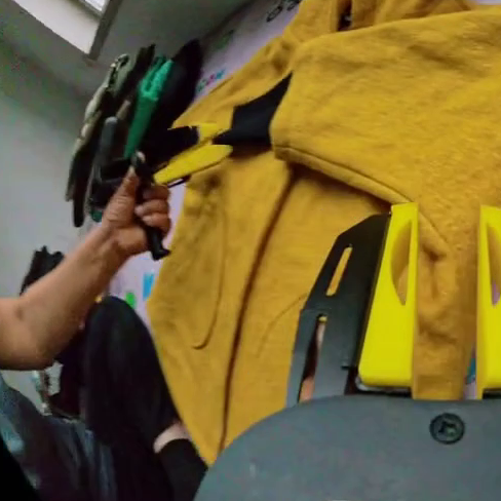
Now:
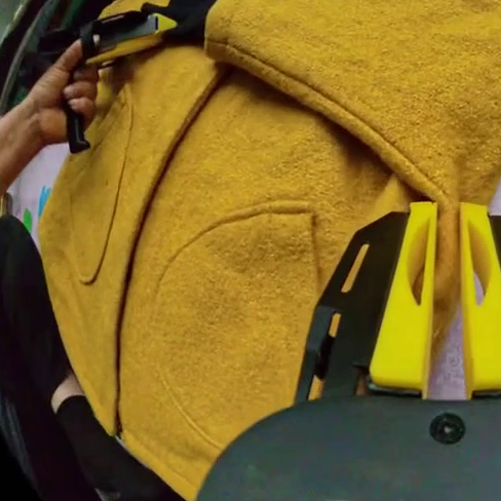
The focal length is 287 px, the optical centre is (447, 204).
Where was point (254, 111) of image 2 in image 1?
[322, 203]
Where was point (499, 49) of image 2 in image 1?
[495, 108]
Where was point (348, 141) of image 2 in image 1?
hidden
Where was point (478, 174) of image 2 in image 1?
hidden
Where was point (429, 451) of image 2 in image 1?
on the gripper
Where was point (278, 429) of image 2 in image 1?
on the gripper
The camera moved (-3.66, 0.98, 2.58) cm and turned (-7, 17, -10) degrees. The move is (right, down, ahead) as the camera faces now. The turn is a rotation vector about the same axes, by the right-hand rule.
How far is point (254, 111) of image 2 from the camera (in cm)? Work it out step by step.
Same point in image 1: (322, 203)
Lens distortion: too large to triangulate
Depth ≈ 15.1 cm
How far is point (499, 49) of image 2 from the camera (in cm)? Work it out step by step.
Same point in image 1: (495, 108)
Lens distortion: too large to triangulate
Depth ≈ 14.4 cm
